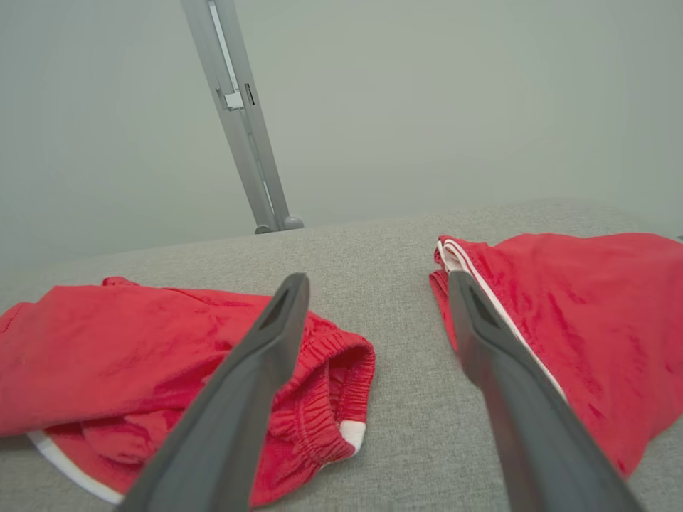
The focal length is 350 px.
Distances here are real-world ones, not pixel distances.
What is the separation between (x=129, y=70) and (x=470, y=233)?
62.3cm

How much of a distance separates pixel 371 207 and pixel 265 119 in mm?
268

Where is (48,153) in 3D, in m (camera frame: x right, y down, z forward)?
(-0.555, -0.193, 0.678)

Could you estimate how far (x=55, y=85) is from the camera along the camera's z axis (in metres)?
0.61

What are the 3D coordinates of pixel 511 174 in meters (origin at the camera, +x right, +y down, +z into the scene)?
(0.346, -0.166, 0.691)

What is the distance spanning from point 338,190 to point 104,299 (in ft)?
1.73

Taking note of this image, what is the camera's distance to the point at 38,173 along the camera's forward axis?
2.287 feet

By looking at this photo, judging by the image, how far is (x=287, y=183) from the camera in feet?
2.36

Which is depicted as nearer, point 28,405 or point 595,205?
point 28,405

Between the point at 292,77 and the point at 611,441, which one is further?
the point at 292,77

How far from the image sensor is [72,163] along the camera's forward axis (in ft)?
2.25

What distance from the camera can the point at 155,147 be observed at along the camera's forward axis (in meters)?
0.67

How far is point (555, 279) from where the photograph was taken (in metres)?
0.24

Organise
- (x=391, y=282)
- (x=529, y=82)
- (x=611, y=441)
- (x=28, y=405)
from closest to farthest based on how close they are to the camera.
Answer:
(x=611, y=441)
(x=28, y=405)
(x=391, y=282)
(x=529, y=82)

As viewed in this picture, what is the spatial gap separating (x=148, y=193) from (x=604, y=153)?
91.6 cm

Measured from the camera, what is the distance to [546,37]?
56.2cm

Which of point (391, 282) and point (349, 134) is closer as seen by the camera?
point (391, 282)

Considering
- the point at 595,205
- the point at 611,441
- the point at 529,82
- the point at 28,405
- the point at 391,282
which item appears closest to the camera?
the point at 611,441

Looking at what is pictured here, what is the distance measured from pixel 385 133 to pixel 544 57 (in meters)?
0.30

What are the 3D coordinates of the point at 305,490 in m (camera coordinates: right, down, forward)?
(-0.018, 0.115, 0.172)

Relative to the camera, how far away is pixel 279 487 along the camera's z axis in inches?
6.54

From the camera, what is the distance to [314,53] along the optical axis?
59.3cm

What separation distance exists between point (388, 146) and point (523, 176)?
289 millimetres
